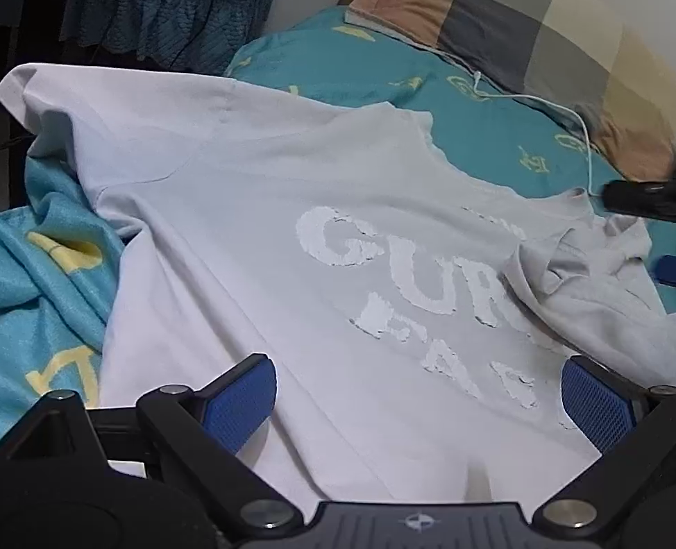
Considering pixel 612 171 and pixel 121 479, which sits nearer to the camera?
pixel 121 479

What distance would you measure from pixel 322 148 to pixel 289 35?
0.344 meters

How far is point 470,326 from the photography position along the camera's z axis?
30.6 centimetres

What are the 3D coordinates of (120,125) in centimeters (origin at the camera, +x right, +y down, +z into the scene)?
(-15.1, -9.7, 32.1)

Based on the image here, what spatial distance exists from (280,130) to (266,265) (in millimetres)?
153

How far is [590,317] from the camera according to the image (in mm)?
334

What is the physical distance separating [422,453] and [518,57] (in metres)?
0.814

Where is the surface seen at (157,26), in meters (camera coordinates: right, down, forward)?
(-0.330, -0.421, 0.795)

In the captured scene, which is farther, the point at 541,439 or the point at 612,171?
the point at 612,171

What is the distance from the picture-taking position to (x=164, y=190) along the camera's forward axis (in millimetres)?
263

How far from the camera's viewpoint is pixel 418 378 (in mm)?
242

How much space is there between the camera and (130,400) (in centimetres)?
17.0

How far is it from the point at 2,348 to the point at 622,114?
39.58 inches

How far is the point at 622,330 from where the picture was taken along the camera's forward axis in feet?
1.088

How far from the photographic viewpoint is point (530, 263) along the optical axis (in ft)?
1.120

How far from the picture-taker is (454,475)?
0.673 feet

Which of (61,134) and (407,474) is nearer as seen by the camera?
(407,474)

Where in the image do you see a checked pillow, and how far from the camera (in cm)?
(527, 33), 82.6 cm

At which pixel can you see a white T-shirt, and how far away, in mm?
(305, 255), 284 mm
